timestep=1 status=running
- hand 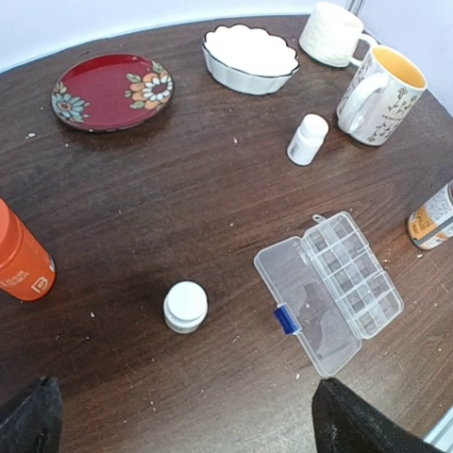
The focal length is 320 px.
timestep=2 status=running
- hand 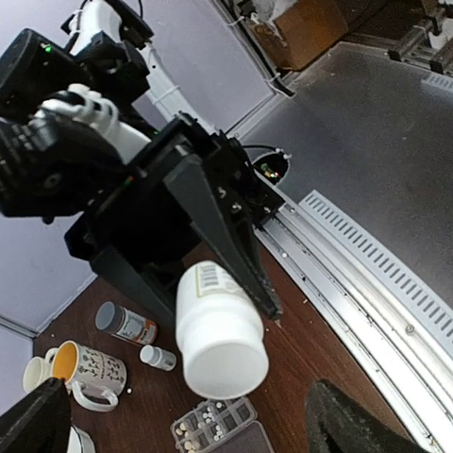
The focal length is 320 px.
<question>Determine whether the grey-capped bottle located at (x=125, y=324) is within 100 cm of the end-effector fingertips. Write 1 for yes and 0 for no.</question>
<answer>1</answer>
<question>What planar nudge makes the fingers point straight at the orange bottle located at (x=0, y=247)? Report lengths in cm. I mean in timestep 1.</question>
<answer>12 to the left / 0 up</answer>
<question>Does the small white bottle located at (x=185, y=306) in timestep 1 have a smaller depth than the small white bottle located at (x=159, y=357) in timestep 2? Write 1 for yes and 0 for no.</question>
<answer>1</answer>
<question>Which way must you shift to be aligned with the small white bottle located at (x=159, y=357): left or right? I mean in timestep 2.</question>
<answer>left</answer>
